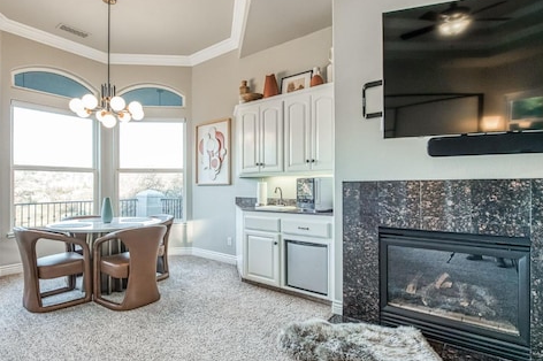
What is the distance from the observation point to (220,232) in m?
4.87

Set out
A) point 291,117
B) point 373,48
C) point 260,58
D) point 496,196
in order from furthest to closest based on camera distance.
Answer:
point 260,58 → point 291,117 → point 373,48 → point 496,196

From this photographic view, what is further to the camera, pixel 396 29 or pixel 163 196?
pixel 163 196

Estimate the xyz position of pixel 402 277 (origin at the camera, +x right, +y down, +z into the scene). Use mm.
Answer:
(1001, 755, 2685)

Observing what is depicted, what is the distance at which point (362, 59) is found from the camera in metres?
2.78

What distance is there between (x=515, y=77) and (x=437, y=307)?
1.65 metres

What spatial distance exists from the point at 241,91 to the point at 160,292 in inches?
104

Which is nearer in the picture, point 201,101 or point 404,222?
point 404,222

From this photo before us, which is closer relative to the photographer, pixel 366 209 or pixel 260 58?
pixel 366 209

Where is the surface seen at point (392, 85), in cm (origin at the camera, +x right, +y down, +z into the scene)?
(88, -70, 250)

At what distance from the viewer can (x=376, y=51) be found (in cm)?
271

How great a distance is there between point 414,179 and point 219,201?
2.99 meters

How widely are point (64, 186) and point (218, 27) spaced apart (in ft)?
10.2

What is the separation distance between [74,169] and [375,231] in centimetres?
413

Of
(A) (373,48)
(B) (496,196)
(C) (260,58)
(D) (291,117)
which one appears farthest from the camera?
(C) (260,58)

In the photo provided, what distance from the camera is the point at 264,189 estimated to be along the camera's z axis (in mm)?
4299

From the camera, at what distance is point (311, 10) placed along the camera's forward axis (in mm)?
3374

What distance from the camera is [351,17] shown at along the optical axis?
2821 millimetres

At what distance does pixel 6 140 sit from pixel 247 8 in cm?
340

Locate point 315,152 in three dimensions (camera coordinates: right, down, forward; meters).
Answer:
(0.45, -0.30, 3.51)

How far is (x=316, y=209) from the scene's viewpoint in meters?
3.45

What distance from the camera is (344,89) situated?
9.40 feet

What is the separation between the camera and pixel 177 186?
517 cm
